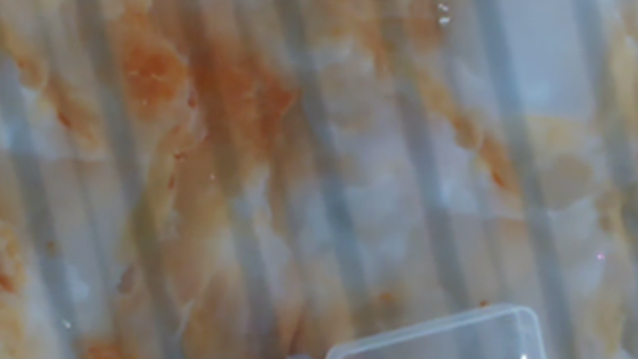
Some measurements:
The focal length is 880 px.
the surface at (295, 51) depth (from camera) ... 37 cm.
distance from camera to the surface at (397, 163) ... 38 cm.
lens-to-surface at (377, 169) distance ... 38 cm.
sensor-to-surface at (232, 356) distance ... 37 cm.
